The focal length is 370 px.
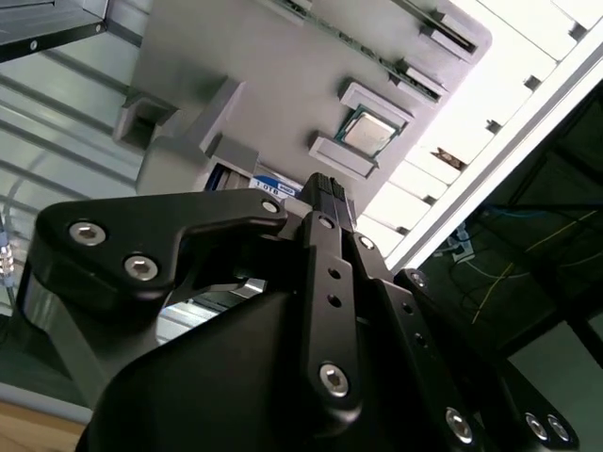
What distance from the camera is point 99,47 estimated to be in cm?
27.2

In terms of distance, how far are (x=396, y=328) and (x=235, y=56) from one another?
0.791ft

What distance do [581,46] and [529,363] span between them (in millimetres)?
1680

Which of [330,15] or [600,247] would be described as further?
[600,247]

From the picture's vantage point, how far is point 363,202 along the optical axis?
13.13 inches

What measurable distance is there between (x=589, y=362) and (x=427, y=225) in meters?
1.453

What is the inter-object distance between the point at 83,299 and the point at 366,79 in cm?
25.3

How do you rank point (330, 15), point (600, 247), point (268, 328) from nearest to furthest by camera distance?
1. point (268, 328)
2. point (330, 15)
3. point (600, 247)

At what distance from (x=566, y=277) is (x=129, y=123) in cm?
160.1

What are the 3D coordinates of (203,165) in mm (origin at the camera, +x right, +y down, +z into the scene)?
(-45, -27, 170)

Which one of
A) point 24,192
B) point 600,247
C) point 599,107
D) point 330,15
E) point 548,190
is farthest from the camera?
point 600,247

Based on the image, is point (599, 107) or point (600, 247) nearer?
point (599, 107)

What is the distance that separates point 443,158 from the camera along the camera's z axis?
31.7cm

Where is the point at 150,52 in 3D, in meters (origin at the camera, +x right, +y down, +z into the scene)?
(-0.109, -0.125, 0.268)

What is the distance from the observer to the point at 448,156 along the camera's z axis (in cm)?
31.7

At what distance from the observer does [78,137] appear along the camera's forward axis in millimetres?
312

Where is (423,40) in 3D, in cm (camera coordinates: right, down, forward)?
(8.6, -12.8, 25.8)

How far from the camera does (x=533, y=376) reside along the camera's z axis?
153.5cm

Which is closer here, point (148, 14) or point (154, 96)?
point (148, 14)

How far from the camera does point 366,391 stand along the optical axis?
0.246ft

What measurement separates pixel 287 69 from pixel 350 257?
0.194 metres

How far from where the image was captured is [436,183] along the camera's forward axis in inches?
12.96

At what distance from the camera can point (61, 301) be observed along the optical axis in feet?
0.227
